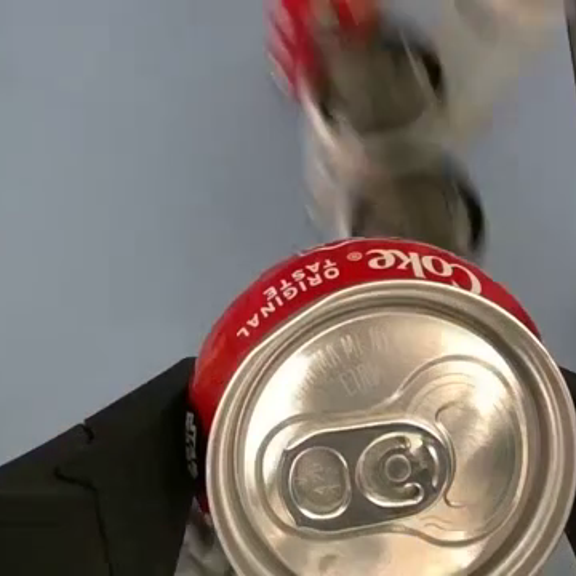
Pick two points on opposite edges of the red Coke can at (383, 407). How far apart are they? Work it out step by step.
True span ≈ 5.7 cm
Edge pixels: (194, 407), (573, 407)
Span in the image = 573 - 194 = 379 px
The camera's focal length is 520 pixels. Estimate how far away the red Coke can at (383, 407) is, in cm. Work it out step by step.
Distance = focal length × true span / span in the image = 520 × 5.7 / 379 = 7.8 cm
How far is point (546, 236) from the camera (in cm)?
36.4
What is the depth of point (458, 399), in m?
0.073
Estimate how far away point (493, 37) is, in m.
0.252
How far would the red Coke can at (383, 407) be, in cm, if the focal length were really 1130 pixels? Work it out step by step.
Distance = focal length × true span / span in the image = 1130 × 5.7 / 379 = 17.0 cm
